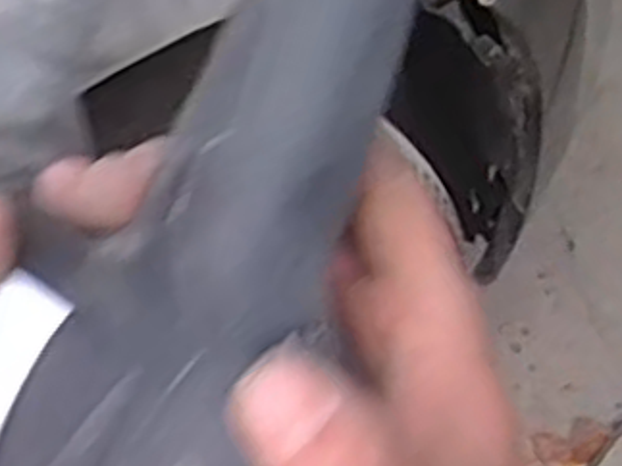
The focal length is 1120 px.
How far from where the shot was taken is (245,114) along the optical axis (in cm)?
24.9

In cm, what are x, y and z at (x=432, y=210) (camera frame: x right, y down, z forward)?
(3.1, -0.5, 27.8)

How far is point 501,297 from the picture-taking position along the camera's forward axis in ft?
3.59

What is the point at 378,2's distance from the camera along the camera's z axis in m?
0.25

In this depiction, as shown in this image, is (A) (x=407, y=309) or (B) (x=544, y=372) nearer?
(A) (x=407, y=309)

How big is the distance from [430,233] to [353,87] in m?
0.05

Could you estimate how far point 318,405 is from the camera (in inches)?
8.76

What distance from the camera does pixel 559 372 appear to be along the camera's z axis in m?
1.06

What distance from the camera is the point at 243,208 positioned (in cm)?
25.1

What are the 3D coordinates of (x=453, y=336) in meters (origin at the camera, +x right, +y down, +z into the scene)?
(0.035, 0.025, 0.268)

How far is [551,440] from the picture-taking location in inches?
39.90

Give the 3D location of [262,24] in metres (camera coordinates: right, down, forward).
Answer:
(-0.010, -0.046, 0.249)

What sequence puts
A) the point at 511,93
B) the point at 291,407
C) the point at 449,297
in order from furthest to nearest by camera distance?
the point at 511,93, the point at 449,297, the point at 291,407

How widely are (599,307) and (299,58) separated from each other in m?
0.92

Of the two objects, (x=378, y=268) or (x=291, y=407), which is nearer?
(x=291, y=407)

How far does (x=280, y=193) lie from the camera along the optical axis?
0.25 m

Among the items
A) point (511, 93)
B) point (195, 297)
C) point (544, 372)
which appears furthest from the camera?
point (544, 372)

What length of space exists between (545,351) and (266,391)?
88.8cm

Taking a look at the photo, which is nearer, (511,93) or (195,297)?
(195,297)

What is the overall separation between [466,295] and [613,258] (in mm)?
899

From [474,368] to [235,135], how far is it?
80 millimetres

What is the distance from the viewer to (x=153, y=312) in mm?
248

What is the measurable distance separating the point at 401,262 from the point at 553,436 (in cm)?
78.7
